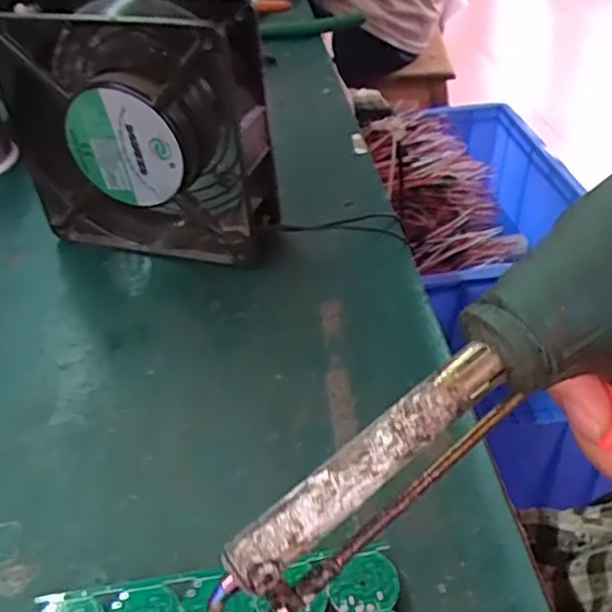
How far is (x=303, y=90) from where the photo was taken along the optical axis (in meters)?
0.513

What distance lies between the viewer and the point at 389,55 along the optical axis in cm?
133.1

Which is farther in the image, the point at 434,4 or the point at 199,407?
the point at 434,4

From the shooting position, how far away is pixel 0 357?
12.02 inches

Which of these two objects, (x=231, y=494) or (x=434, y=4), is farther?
(x=434, y=4)

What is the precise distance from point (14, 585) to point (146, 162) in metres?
0.188

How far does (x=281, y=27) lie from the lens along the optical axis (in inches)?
24.56

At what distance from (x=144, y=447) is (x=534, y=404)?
2.468 feet

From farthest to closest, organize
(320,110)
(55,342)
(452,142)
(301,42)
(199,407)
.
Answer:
(452,142) > (301,42) > (320,110) > (55,342) > (199,407)

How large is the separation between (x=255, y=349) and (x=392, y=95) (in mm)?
1197

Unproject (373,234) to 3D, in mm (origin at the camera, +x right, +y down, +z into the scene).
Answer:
(35, -37, 350)

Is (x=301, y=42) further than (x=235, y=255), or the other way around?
(x=301, y=42)

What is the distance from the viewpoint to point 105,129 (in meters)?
0.315

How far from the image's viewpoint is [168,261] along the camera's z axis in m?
0.355

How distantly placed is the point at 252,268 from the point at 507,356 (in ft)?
0.633

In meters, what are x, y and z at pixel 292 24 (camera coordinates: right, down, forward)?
(-0.013, -0.262, 0.630)

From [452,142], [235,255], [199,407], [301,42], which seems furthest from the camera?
[452,142]

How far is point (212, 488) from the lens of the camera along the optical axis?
0.803ft

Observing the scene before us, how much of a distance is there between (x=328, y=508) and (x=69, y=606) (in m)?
0.097

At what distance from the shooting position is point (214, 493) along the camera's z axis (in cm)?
24.3

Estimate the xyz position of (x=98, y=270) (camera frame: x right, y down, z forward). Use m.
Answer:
(-0.107, -0.018, 0.353)

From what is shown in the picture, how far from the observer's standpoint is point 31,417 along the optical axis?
274mm

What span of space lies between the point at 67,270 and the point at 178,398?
0.379 ft
